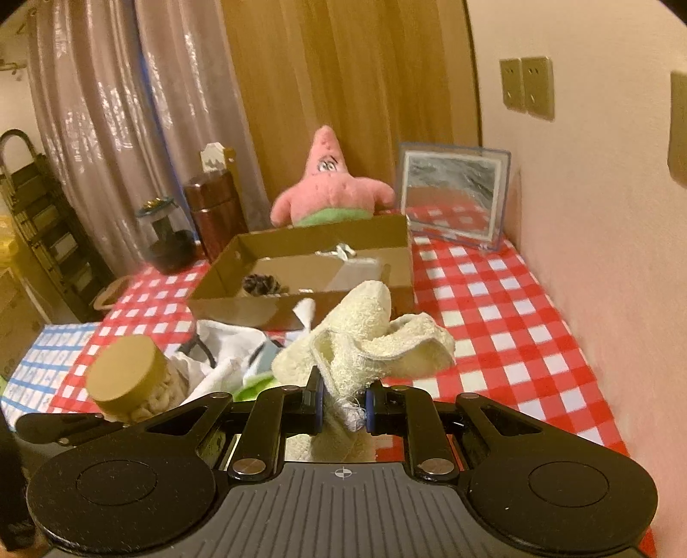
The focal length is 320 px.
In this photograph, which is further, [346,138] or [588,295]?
[346,138]

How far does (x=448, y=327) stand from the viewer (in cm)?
40.1

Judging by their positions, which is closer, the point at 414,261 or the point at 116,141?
the point at 414,261

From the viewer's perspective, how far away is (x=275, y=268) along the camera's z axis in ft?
1.954

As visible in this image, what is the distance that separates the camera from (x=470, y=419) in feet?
0.243

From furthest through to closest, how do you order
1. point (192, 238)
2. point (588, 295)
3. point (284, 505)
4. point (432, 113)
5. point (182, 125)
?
point (182, 125)
point (192, 238)
point (432, 113)
point (588, 295)
point (284, 505)

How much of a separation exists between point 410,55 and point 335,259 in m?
0.451

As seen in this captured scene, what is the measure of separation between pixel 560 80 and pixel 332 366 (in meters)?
0.419

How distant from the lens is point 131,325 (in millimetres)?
536

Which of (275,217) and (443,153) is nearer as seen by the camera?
(443,153)

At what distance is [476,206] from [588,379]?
0.336 m

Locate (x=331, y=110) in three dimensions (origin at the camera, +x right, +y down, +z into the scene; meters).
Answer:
(-0.025, -0.388, 0.588)

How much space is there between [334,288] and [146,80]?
1658 mm

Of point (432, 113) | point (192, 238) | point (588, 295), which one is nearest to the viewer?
point (588, 295)

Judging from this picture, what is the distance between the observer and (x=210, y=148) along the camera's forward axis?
3.751 feet

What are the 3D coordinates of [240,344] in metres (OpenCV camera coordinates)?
(-0.143, 0.065, 0.428)

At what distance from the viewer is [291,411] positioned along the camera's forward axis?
89mm

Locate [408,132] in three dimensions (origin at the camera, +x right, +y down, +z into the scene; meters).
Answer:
(0.139, -0.349, 0.607)

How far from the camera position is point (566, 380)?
0.292 m

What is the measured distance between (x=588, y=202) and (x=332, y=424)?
1.195 feet

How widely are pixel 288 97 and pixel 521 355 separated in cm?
63.1

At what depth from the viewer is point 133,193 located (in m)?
1.547

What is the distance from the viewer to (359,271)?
20.42 inches
